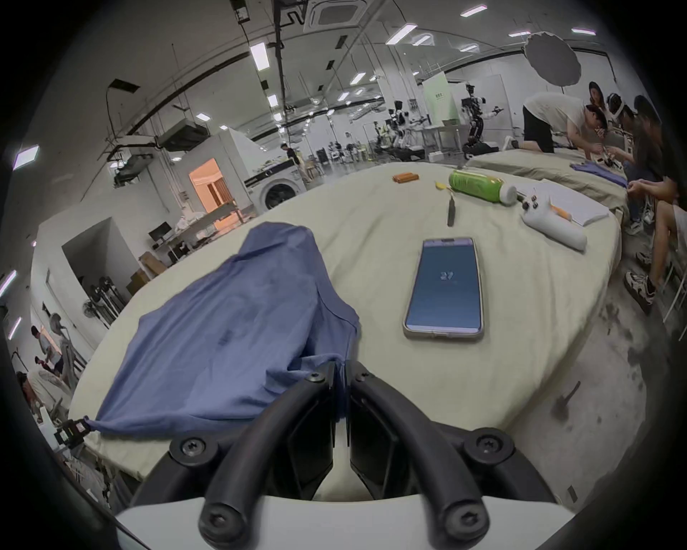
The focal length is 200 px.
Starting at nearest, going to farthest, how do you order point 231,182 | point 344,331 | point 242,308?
1. point 344,331
2. point 242,308
3. point 231,182

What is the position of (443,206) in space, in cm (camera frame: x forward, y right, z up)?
(36.3, 20.0, 13.9)

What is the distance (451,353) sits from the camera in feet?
0.472

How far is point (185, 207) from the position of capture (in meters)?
5.219

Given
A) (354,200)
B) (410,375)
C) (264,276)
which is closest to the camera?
(410,375)

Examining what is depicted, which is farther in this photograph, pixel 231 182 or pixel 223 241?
pixel 231 182

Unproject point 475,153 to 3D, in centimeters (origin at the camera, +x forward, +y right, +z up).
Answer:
(282.3, 245.4, 226.9)

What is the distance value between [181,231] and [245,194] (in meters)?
5.041

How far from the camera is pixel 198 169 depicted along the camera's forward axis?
17.209 ft

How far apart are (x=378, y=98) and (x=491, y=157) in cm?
815.5

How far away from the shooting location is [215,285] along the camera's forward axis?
0.420m

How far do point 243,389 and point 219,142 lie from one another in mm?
7754

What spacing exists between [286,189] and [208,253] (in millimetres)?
1521

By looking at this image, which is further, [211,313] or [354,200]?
[354,200]

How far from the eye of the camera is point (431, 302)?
0.184 m

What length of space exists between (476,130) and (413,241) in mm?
4337

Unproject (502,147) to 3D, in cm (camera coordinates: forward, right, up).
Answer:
(274.5, 320.8, 258.7)

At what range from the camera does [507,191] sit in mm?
282

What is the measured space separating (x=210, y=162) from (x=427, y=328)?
7.905m

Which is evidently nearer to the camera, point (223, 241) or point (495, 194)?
point (495, 194)

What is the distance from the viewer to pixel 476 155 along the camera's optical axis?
9.298ft

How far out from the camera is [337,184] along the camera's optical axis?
3.129 ft

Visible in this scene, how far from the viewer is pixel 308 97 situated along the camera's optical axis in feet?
19.857
